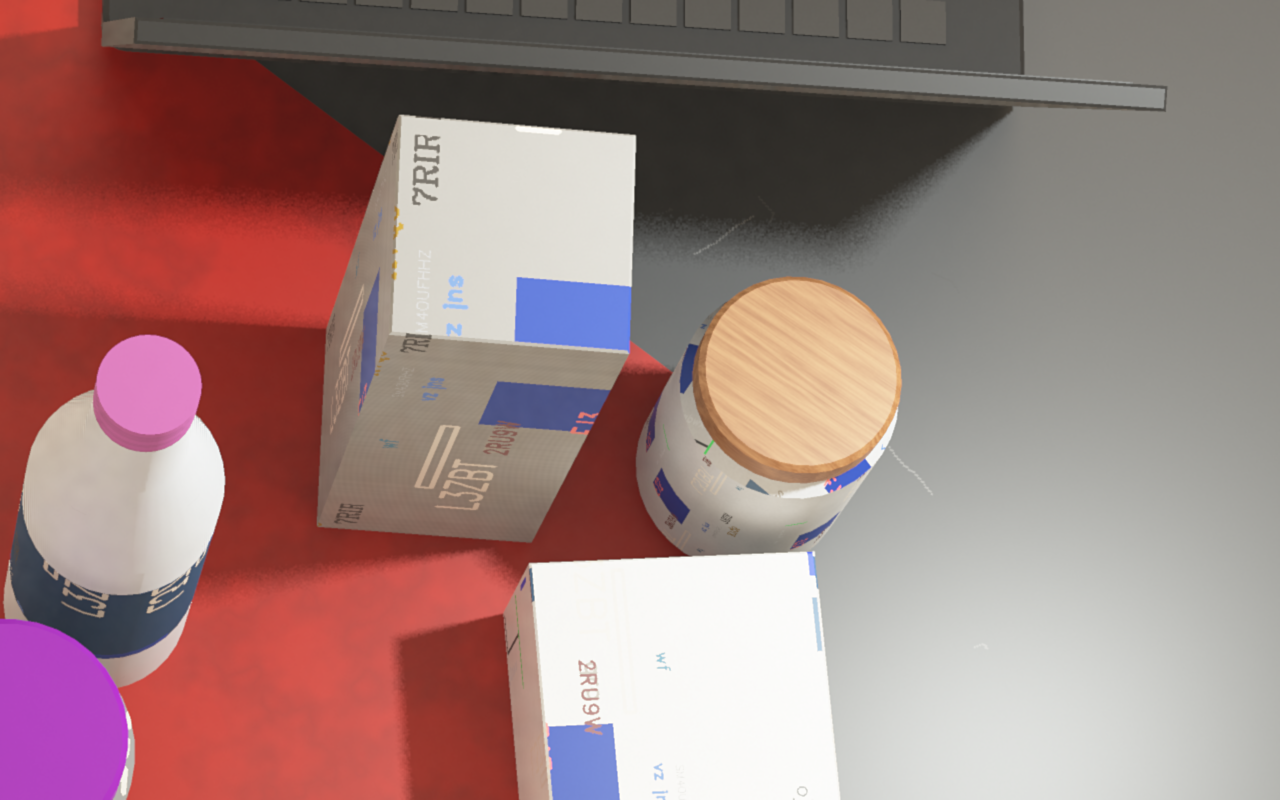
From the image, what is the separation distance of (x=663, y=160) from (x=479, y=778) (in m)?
0.230

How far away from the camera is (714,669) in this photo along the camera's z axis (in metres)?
1.667

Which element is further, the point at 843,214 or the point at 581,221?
the point at 843,214

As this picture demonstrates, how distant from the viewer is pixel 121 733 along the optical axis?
5.098ft

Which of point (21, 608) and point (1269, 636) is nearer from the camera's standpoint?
point (21, 608)

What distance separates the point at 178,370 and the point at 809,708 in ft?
0.921

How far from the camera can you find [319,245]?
5.753 feet

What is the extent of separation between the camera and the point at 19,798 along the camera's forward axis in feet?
5.062

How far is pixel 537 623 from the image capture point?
65.42 inches

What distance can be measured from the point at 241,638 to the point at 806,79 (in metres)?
0.279

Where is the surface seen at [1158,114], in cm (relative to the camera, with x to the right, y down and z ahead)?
(18.2, -10.0, 182.1)

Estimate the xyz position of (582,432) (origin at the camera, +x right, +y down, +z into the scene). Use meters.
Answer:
(-0.018, 0.010, 1.618)

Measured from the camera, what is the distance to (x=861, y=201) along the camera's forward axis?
1.792 m

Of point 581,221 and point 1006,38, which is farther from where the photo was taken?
point 1006,38

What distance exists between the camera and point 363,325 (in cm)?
161.5

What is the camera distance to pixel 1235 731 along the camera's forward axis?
69.10 inches

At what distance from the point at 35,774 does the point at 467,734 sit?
205mm
